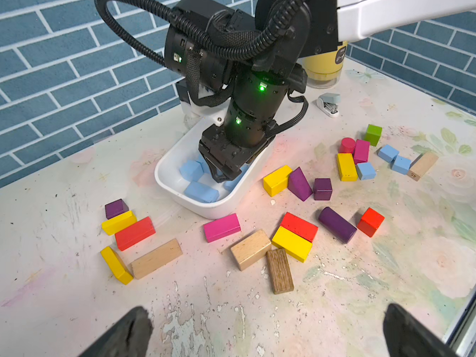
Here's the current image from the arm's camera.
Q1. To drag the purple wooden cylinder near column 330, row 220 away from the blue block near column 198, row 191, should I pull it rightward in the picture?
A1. yes

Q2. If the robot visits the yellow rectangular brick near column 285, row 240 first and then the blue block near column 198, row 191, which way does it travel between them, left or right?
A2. left

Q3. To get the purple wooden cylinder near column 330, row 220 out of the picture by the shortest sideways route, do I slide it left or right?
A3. right

